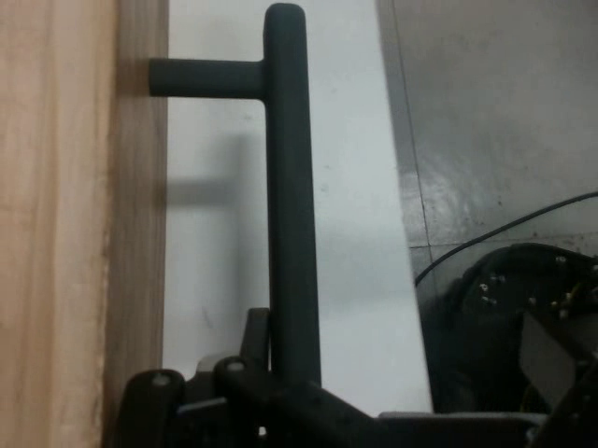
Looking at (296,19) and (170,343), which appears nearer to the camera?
(296,19)

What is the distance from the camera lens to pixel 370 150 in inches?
10.66

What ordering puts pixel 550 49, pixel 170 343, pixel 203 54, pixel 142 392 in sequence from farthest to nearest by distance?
pixel 550 49 > pixel 203 54 > pixel 170 343 > pixel 142 392

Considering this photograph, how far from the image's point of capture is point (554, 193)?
3.085 ft

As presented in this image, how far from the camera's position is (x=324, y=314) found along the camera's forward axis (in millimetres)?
250

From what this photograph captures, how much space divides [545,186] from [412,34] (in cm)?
34.2

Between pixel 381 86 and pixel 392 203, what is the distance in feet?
0.198

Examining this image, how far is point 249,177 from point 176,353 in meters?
0.085

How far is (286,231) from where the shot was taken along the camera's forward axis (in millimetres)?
165

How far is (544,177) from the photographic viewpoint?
0.946 m

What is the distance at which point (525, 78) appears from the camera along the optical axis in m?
0.989

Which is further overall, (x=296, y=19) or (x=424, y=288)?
(x=424, y=288)

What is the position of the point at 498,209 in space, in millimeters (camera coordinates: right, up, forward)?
(322, 22, 921)

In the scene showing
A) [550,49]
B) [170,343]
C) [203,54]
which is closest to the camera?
[170,343]

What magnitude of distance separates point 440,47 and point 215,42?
79.1 cm

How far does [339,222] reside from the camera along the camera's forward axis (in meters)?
0.261

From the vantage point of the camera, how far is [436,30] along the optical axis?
991 mm

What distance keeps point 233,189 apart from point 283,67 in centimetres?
9.4

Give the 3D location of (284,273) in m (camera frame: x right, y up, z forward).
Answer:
(-0.004, -0.015, 0.163)

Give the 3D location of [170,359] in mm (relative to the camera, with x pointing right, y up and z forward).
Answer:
(-54, -58, 240)

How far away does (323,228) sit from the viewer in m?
0.260

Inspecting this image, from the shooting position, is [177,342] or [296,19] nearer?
[296,19]

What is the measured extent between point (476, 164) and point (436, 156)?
0.067 meters
